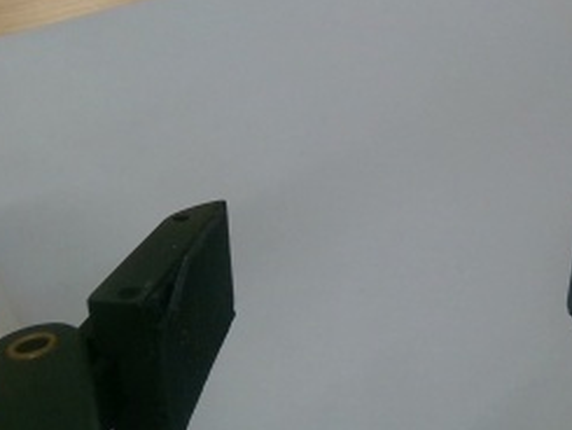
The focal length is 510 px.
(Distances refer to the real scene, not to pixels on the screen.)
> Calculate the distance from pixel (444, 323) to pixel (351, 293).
about 5 cm
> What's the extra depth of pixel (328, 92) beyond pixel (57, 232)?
about 7 cm
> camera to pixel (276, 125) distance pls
about 30 cm
